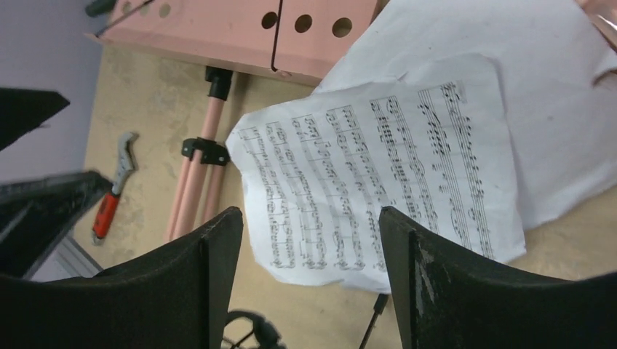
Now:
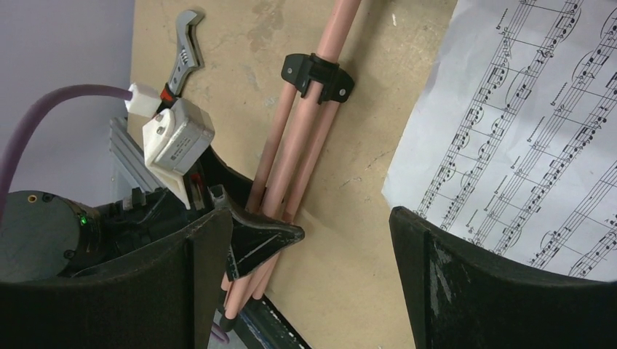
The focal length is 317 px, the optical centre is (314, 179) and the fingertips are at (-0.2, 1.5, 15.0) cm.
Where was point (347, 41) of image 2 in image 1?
[219, 128]
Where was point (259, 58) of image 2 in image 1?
[174, 156]
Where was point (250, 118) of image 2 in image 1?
[170, 199]
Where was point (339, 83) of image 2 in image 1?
[217, 153]
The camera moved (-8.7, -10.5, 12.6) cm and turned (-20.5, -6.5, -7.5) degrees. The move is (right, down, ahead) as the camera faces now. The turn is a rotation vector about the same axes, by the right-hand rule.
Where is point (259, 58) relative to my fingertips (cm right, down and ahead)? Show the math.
Match in image 1: (174, 156)
Lens distortion: small
With the camera's turn undone = (174, 156) rotated by (20.5, 6.5, 7.5) degrees = (215, 20)
Disparity in x = 215 - 259 = -44 px
Pixels from centre = 215 - 314 = -99 px
Depth = (focal length * move right - pixels from centre * move ahead) / disparity = (317 * (-8.7) - (-99) * 12.6) / (-44) = (-2757.9 - (-1247.4)) / (-44) = -1510.5 / (-44) = 34.3 cm
Right of the camera = (x - centre x) * depth / focal length = (259 - 314) * 34.3 / 317 = -6.0 cm
Down from the camera = (y - centre y) * depth / focal length = (58 - 179) * 34.3 / 317 = -13.1 cm
From the fingertips = (right, down, depth) - fingertips = (-6.0, -13.1, 34.3) - (-0.2, 1.5, 15.0) = (-5.8, -14.6, 19.3) cm
If I closed now, would that point be between the fingertips? no
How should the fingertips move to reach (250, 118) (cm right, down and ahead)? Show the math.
Match in image 1: (170, 199)
Lens distortion: small
With the camera's turn undone = (170, 199) rotated by (20.5, 6.5, 7.5) degrees = (212, 67)
Disparity in y = 67 - 118 = -51 px
Pixels from centre = 67 - 179 = -112 px
Depth = (focal length * move down - pixels from centre * move ahead) / disparity = (317 * (-10.5) - (-112) * 12.6) / (-51) = (-3328.5 - (-1411.2)) / (-51) = -1917.3 / (-51) = 37.6 cm
Right of the camera = (x - centre x) * depth / focal length = (250 - 314) * 37.6 / 317 = -7.6 cm
Down from the camera = (y - centre y) * depth / focal length = (118 - 179) * 37.6 / 317 = -7.2 cm
From the fingertips = (right, down, depth) - fingertips = (-7.6, -7.2, 37.6) - (-0.2, 1.5, 15.0) = (-7.4, -8.7, 22.6) cm
If I closed now, would that point be between the fingertips? no
